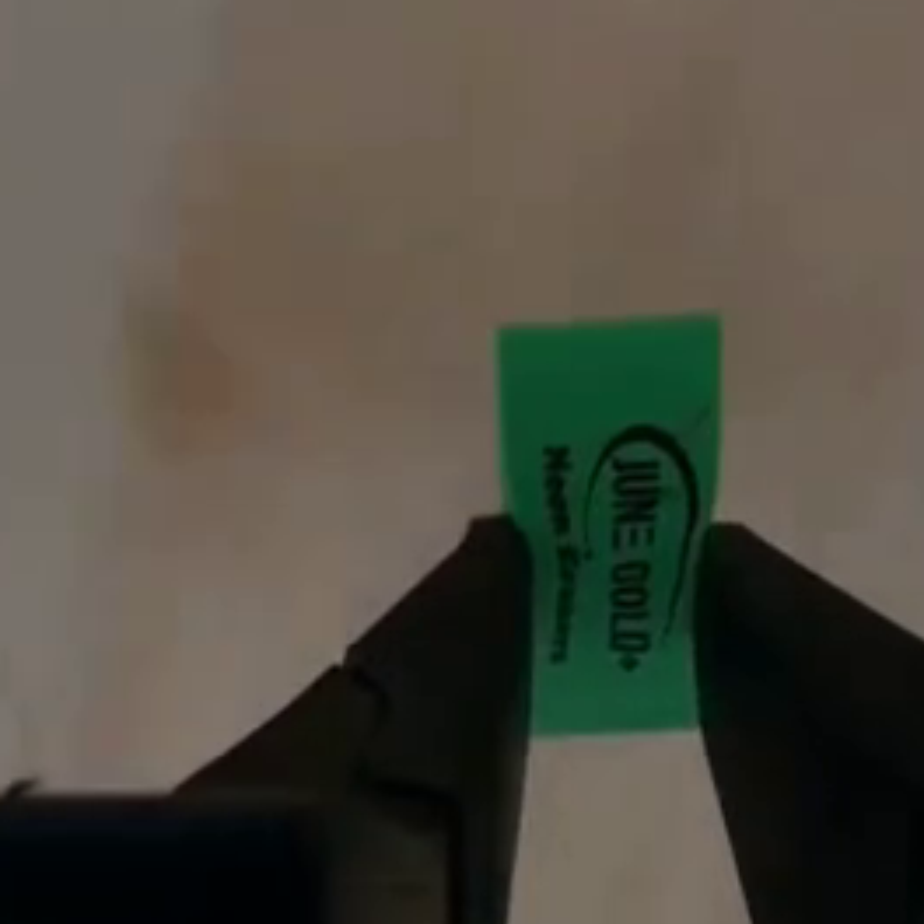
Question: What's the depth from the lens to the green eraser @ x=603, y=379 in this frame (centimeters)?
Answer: 10.2

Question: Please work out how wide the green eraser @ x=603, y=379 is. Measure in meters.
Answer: 0.017

